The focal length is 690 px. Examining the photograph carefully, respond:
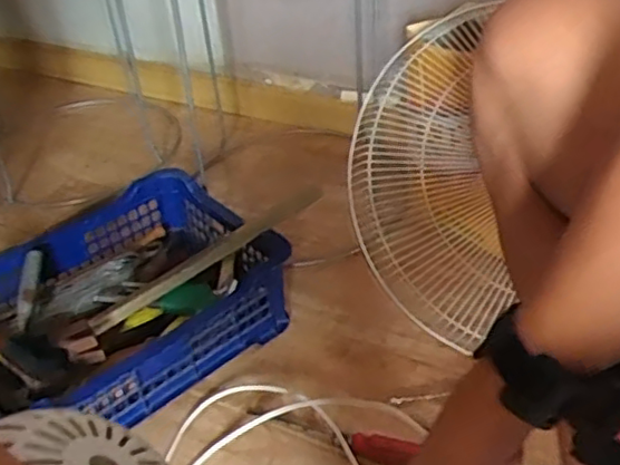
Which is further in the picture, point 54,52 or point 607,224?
point 54,52

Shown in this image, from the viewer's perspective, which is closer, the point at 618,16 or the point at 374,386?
the point at 618,16

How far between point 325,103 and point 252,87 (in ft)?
0.44

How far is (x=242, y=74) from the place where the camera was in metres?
1.25

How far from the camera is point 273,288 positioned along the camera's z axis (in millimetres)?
822

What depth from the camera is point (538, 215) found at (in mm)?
449

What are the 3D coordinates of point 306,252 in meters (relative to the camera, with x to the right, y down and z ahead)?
(-0.005, 0.028, 0.972)

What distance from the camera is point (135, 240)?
3.086ft

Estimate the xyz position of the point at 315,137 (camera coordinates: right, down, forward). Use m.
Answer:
(0.009, -0.168, 1.221)

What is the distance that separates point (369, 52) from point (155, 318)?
0.54 meters

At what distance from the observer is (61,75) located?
4.926ft

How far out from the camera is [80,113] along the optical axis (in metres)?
1.36

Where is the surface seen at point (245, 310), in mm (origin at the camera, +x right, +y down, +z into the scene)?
(-73, 88, 792)

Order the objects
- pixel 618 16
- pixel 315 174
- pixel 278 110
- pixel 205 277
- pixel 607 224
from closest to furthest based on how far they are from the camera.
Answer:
1. pixel 607 224
2. pixel 618 16
3. pixel 205 277
4. pixel 315 174
5. pixel 278 110

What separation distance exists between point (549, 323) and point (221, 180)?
2.817ft

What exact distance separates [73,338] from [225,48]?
647mm

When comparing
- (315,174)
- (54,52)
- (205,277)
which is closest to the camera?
(205,277)

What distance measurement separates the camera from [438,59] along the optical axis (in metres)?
0.80

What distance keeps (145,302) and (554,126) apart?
0.52 m

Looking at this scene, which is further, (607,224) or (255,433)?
(255,433)

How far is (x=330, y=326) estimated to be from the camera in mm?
856

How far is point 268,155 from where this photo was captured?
3.917 feet

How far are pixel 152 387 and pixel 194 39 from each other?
659mm
